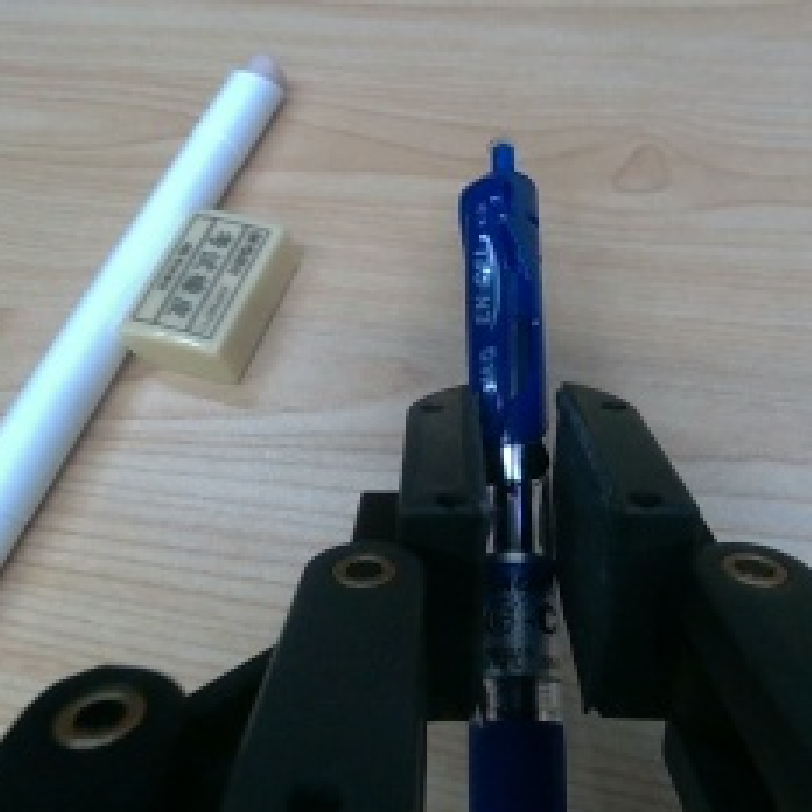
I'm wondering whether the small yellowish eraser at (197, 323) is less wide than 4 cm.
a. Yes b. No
a. Yes
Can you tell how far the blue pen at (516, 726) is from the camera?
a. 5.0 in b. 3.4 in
b. 3.4 in
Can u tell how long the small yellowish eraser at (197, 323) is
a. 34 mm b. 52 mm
a. 34 mm
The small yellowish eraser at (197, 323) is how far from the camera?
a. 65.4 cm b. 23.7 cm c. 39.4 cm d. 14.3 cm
d. 14.3 cm
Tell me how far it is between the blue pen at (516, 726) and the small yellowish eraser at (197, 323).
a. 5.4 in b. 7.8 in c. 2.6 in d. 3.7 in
d. 3.7 in
